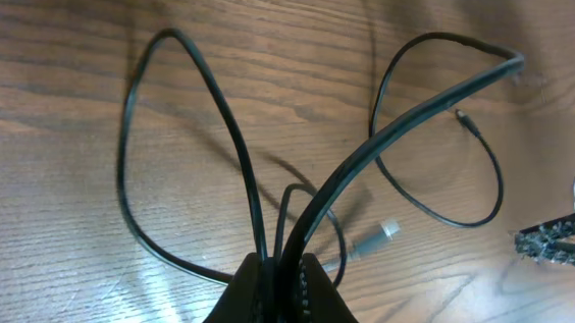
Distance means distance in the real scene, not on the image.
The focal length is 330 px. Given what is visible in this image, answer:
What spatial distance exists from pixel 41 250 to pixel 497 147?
0.45 metres

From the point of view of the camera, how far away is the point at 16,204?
0.18m

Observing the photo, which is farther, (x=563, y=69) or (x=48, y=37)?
(x=563, y=69)

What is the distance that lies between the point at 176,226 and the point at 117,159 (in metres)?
0.06

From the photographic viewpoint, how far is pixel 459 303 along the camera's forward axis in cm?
37.4

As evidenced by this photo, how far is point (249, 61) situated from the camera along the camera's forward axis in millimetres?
241

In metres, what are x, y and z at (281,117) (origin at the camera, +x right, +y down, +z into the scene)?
(-0.004, -0.034, 0.256)

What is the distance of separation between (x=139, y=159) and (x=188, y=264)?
0.259 ft

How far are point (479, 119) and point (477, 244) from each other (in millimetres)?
143

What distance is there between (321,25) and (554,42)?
384 millimetres

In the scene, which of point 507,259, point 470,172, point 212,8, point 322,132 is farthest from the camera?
point 507,259

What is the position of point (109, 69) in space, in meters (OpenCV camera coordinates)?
(-0.109, -0.056, 0.198)

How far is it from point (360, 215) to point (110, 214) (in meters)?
0.20

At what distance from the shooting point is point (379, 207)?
30.9cm

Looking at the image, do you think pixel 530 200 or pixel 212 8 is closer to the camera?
pixel 212 8

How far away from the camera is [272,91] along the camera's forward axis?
0.826 feet

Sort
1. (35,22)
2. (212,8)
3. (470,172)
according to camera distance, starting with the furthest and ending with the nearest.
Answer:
(470,172), (212,8), (35,22)

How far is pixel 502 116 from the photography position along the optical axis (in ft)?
1.30

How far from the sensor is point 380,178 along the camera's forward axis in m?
0.31

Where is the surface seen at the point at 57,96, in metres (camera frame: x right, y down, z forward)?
(-0.132, -0.038, 0.186)

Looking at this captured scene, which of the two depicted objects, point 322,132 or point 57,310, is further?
point 322,132

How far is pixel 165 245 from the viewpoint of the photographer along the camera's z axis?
219 mm

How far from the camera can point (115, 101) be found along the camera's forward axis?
0.659 ft
